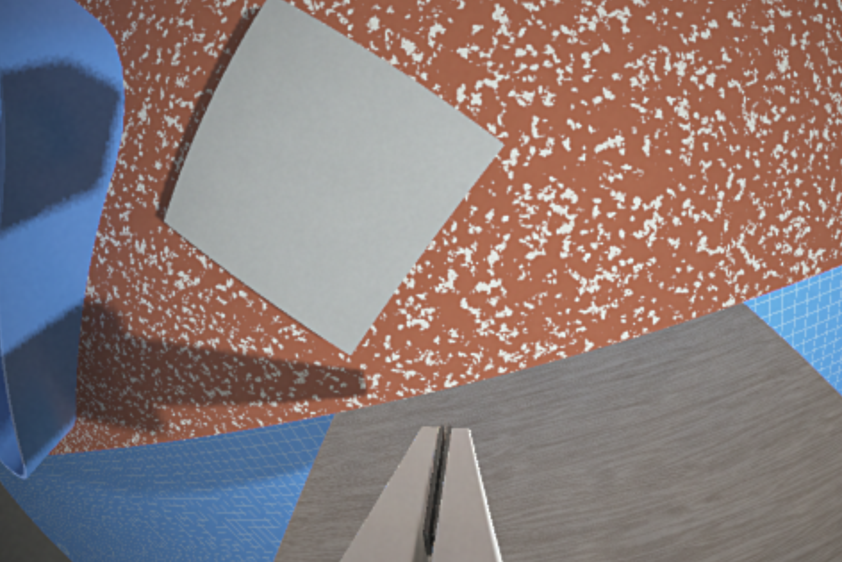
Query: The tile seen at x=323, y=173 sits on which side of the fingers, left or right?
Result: left
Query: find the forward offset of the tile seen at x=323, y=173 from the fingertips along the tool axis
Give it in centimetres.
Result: 1.4 centimetres ahead.
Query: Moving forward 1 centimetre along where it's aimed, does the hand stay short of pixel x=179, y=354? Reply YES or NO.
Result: YES
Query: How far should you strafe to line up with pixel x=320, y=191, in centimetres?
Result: Something like 2.9 centimetres left.
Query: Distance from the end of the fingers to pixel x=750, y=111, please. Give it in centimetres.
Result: About 11.8 centimetres from pixel x=750, y=111.
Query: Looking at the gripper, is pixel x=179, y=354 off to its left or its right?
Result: Left!
